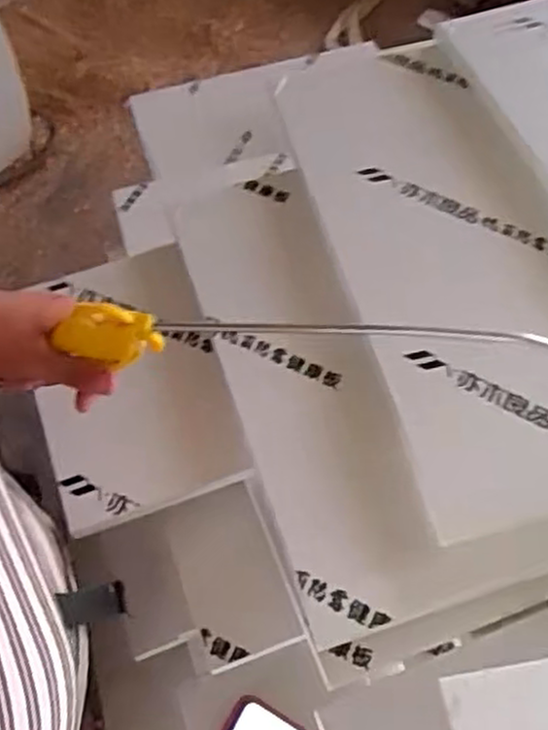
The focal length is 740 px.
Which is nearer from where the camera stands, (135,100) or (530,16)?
(530,16)

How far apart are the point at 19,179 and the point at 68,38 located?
1.916ft

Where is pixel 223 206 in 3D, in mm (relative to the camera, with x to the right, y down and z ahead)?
(-51, -160, 737)

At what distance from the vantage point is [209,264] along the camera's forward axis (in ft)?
2.444

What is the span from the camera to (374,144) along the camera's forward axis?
30.40 inches

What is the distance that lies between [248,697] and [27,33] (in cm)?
209.3

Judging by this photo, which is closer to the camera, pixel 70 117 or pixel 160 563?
pixel 160 563

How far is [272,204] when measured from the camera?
729 millimetres

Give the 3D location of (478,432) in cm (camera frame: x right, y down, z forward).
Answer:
(16.6, 5.4, 61.7)

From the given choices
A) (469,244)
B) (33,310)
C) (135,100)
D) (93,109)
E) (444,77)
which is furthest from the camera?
(93,109)

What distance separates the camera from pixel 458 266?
70.0cm

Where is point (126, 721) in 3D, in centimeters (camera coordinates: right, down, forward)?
(-18.7, 45.0, 94.6)

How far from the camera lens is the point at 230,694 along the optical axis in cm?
71.4

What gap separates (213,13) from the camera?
2.183 m

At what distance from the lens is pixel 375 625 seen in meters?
0.545

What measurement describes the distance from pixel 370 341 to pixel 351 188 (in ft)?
0.583

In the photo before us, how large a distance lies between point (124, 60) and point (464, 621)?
6.161ft

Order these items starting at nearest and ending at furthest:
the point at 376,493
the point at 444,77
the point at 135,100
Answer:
the point at 376,493 → the point at 444,77 → the point at 135,100

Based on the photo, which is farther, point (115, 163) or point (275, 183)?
point (115, 163)

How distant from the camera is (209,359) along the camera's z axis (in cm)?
66.7

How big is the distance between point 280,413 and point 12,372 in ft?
0.789

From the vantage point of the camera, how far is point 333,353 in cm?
63.4

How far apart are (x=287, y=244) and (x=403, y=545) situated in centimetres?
31.0
